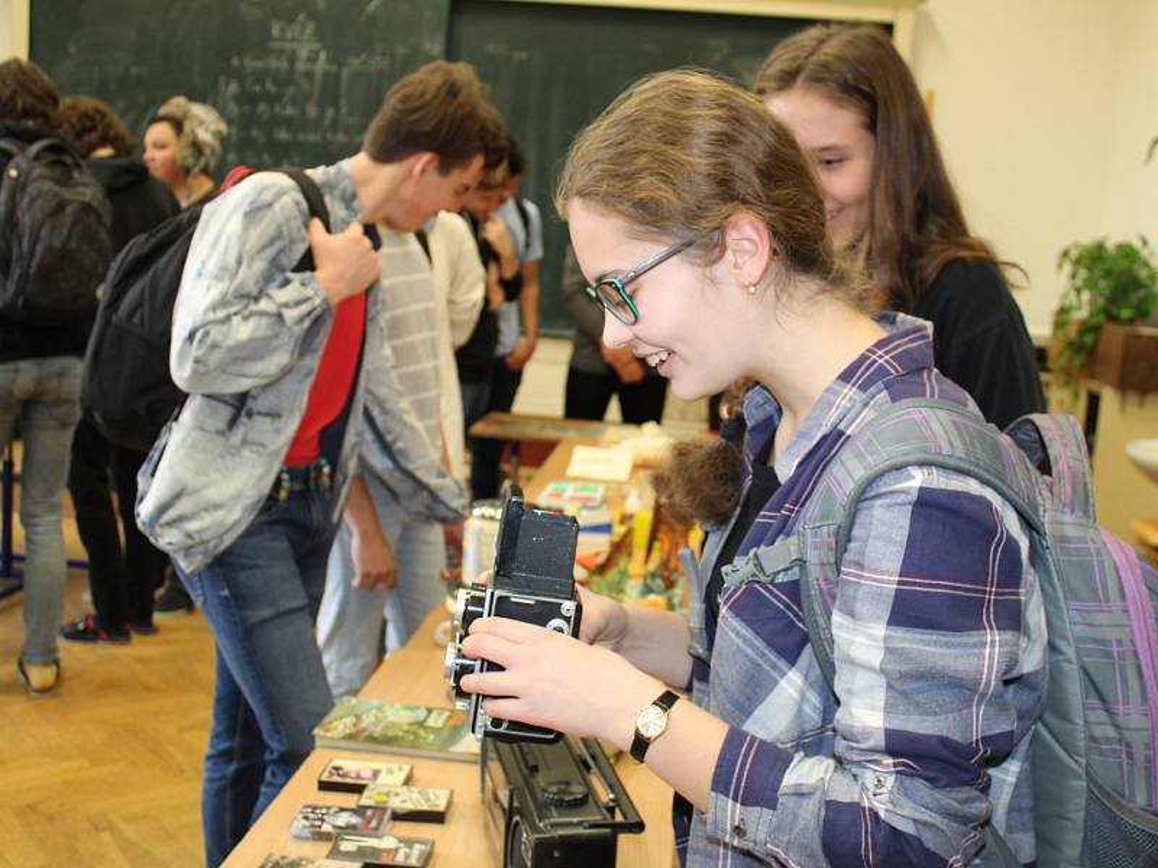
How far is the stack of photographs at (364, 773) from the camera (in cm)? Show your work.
Opposite edges: (319, 774), (410, 778)
True size: about 11.5 cm
Apparent size = sqrt((410 - 319)^2 + (778 - 774)^2) = 91 px
Focal length: about 1210 px
Depth = focal length * true size / apparent size = 1210 * 11.5 / 91 = 152.9 cm
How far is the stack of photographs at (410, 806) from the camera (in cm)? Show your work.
Opposite edges: (359, 799), (450, 806)
True size: about 11.0 cm
Apparent size = sqrt((450 - 359)^2 + (806 - 799)^2) = 91 px
Depth = focal length * true size / apparent size = 1210 * 11.0 / 91 = 146.3 cm
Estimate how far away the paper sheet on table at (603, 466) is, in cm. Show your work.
Opposite edges: (568, 462), (633, 465)
True size: about 18.3 cm
Apparent size = sqrt((633 - 568)^2 + (465 - 462)^2) = 65 px
Depth = focal length * true size / apparent size = 1210 * 18.3 / 65 = 340.7 cm
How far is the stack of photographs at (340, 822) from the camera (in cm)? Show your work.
Opposite edges: (292, 821), (388, 825)
True size: about 11.0 cm
Apparent size = sqrt((388 - 292)^2 + (825 - 821)^2) = 96 px
Depth = focal length * true size / apparent size = 1210 * 11.0 / 96 = 138.6 cm
